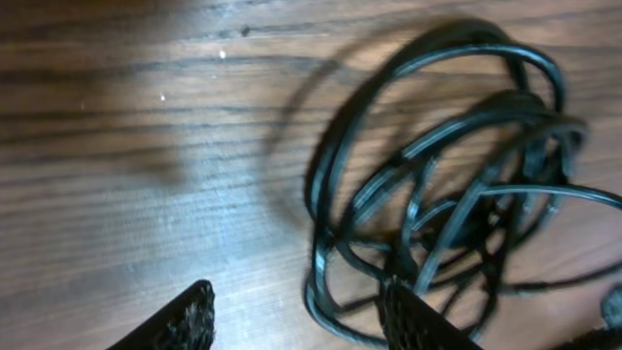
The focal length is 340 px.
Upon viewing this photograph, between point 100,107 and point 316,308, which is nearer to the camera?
point 100,107

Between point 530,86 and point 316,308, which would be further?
point 316,308

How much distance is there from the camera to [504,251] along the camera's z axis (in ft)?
0.59

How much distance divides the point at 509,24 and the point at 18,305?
19.1cm

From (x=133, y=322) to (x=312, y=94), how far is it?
113mm

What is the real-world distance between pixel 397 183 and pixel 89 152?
105 millimetres

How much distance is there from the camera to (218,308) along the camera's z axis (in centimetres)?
14.7

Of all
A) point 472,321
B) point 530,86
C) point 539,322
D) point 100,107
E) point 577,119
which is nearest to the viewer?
point 100,107

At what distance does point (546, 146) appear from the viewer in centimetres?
16.1

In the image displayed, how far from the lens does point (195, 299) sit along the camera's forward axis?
79 mm

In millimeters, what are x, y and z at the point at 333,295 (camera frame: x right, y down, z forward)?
(11, 62, 174)

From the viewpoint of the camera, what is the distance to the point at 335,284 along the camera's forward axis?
169 millimetres

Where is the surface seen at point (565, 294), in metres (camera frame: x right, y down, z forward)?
(0.237, 0.112, 0.317)

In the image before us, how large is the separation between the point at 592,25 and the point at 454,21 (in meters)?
0.07

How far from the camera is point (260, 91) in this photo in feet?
0.33

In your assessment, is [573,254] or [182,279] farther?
[573,254]

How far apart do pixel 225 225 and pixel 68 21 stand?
0.07 meters

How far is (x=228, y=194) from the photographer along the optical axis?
11.6 centimetres

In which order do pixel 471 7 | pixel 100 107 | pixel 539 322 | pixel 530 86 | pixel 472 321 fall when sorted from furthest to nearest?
pixel 539 322 > pixel 472 321 > pixel 530 86 > pixel 471 7 > pixel 100 107

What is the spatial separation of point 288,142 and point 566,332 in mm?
461

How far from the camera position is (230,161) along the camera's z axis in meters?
0.11

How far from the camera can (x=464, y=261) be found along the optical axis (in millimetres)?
198

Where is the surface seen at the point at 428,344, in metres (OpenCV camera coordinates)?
(0.023, 0.033, 0.065)
